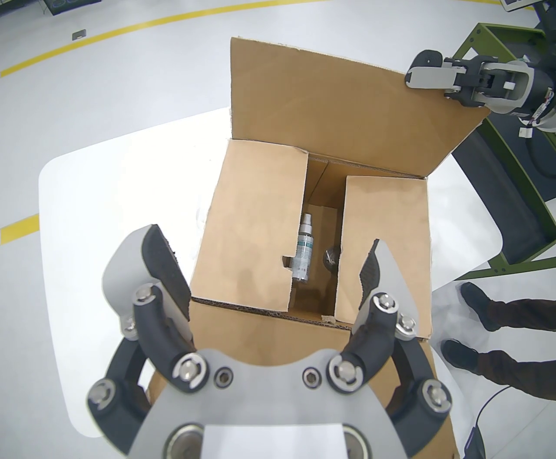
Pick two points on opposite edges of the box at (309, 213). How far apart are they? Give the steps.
Physical size ≈ 30.8 cm
Endpoints: (214, 193), (429, 238)
Size in pixels = √((429 − 214)² + (238 − 193)²) = 220 px
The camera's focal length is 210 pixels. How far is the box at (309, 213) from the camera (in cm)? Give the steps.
Distance = focal length × physical size / size in pixels = 210 × 30.8 / 220 = 29.4 cm
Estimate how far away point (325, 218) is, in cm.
44.7
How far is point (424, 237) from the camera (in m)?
0.29
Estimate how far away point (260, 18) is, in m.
1.63
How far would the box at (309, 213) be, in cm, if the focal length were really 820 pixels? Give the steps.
Distance = focal length × physical size / size in pixels = 820 × 30.8 / 220 = 114.8 cm
